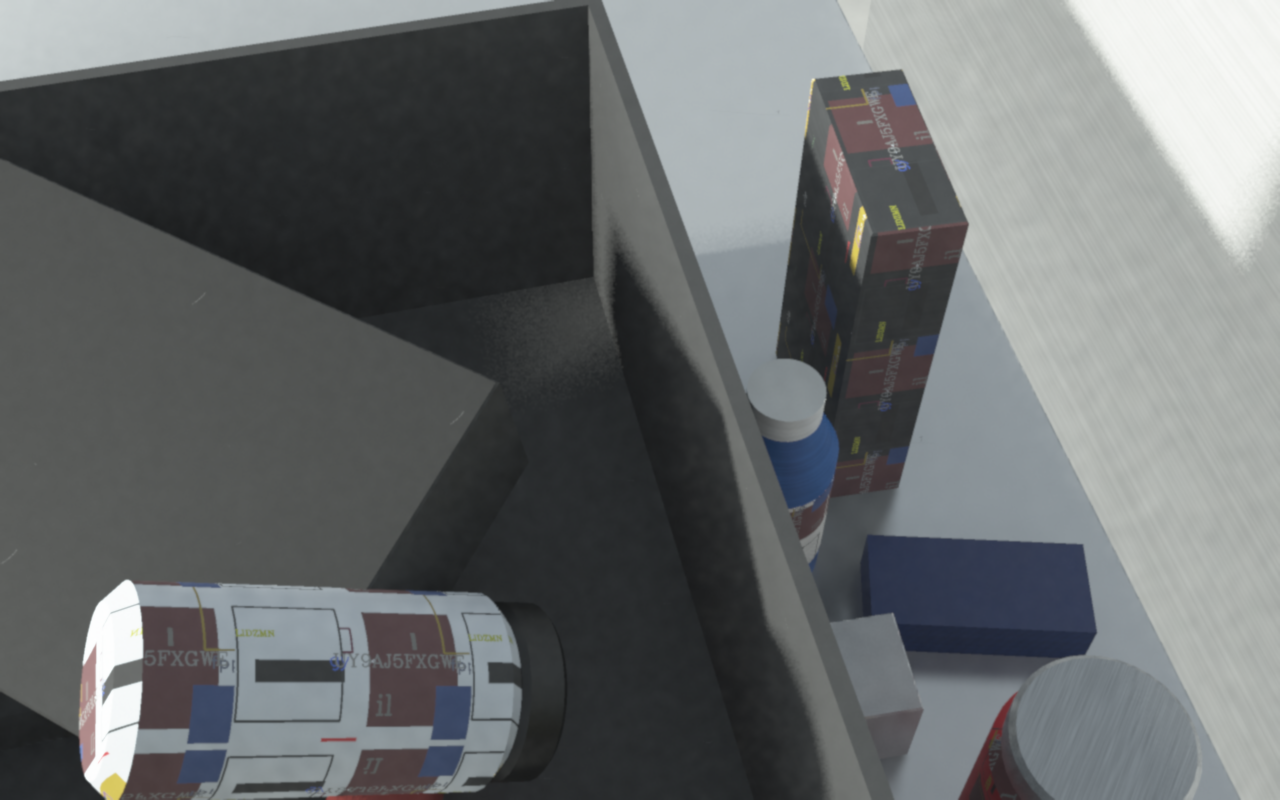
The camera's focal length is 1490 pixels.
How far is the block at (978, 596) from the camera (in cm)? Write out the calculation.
True size ≈ 9.5 cm
Edges: (862, 591), (1092, 602)
Size in pixels = √((1092 − 862)² + (602 − 591)²) = 230 px
Distance from the camera = focal length × true size ÷ size in pixels = 1490 × 9.5 ÷ 230 = 61.5 cm
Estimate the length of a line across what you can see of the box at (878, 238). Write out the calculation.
True size ≈ 19.1 cm
Edges: (844, 495), (901, 69)
Size in pixels = √((901 − 844)² + (495 − 69)²) = 430 px
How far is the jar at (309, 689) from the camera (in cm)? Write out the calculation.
True size ≈ 13.8 cm
Edges: (81, 689), (566, 689)
Size in pixels = 566 − 81 = 485 px
Distance from the camera = focal length × true size ÷ size in pixels = 1490 × 13.8 ÷ 485 = 42.4 cm
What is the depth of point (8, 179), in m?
0.527
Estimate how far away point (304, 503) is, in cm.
46.1
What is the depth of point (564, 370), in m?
0.710
